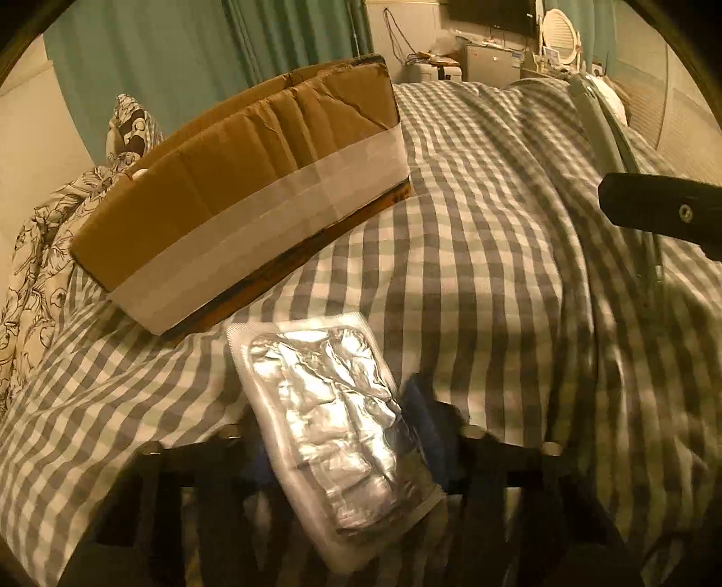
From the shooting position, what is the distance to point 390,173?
6.68 inches

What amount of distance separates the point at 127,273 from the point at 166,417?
3.26 inches

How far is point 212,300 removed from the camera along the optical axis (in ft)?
0.530

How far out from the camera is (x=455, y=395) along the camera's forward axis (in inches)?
4.66

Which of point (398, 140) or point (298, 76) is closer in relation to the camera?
point (398, 140)

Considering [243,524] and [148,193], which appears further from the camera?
[148,193]

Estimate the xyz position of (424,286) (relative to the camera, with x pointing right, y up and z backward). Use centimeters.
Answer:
(3.9, 1.2, -14.1)

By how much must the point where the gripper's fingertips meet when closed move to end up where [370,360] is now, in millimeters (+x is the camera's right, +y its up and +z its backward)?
(8, 14, 17)

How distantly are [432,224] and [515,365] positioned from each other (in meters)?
0.098

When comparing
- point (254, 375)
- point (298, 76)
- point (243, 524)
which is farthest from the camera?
point (298, 76)

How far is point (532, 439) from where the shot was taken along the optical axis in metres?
0.099

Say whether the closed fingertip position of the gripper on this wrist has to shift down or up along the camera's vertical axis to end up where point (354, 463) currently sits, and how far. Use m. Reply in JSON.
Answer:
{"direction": "down", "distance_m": 0.019}

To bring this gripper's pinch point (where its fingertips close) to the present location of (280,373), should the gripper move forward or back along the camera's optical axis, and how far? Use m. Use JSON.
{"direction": "back", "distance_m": 0.035}

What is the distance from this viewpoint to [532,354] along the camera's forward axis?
11.9cm

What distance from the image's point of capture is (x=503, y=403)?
112 mm

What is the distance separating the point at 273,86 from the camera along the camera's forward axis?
224mm

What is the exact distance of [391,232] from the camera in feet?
0.546

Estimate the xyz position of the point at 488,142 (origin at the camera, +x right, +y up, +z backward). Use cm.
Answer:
(16.8, 20.2, -26.1)

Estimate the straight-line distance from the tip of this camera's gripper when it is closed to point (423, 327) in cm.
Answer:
4.4

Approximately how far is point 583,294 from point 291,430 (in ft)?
0.570

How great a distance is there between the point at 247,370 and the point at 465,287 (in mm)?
112

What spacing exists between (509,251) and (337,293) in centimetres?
10.8

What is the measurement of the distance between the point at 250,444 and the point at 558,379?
14.3 centimetres

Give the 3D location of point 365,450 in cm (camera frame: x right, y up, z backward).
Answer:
(0.5, -5.0, -8.9)

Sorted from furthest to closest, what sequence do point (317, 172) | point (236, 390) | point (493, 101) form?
point (493, 101), point (317, 172), point (236, 390)

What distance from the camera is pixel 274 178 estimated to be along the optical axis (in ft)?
0.430

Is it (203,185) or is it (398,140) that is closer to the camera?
(203,185)
